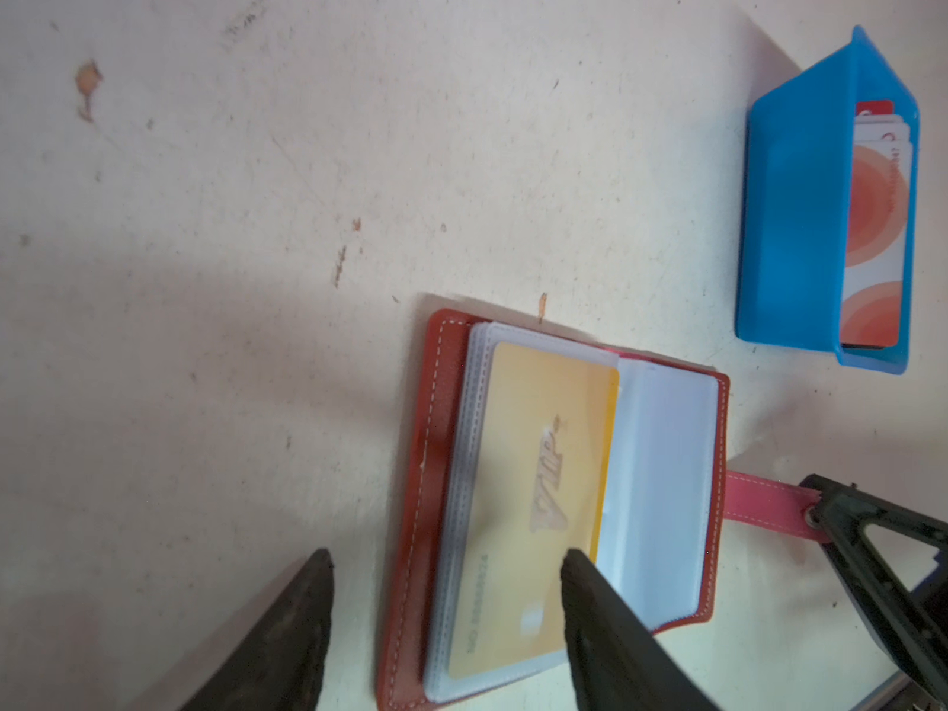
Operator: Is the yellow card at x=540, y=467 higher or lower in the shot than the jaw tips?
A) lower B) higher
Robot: B)
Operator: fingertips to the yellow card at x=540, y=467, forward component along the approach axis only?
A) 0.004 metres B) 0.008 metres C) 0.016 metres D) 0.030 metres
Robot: D)
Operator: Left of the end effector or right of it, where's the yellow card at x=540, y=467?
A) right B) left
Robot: A)
